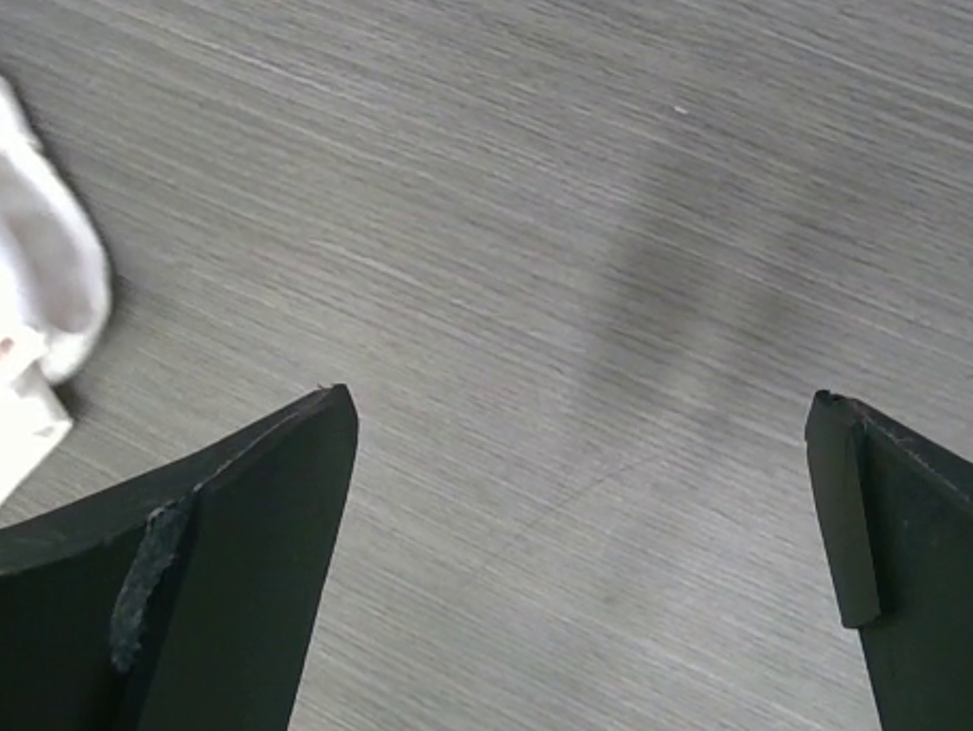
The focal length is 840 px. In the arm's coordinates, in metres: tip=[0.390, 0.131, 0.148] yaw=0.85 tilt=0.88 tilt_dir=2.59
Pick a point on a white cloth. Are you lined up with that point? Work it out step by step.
White cloth: at (9, 261)
Going straight down, the gripper lands at: (669, 363)
Error right in the image ≈ -0.253 m
Error up in the image ≈ 0.035 m
Image right, in the arm's axes = (cos(yaw), sin(yaw)) = (cos(0.85), sin(0.85)) = (0.660, 0.751)
Image up, in the arm's axes = (-sin(yaw), cos(yaw)) = (-0.751, 0.660)
Move = error right × image right + error up × image up = -0.253 × (0.660, 0.751) + 0.035 × (-0.751, 0.660) = (-0.193, -0.167) m
New position = tip + move = (0.390, 0.131) + (-0.193, -0.167) = (0.197, -0.036) m
Distance to move = √((-0.193)² + (-0.167)²) = 0.255 m
Lined up (within 0.02 m)? 0.255 ≥ 0.02, so no
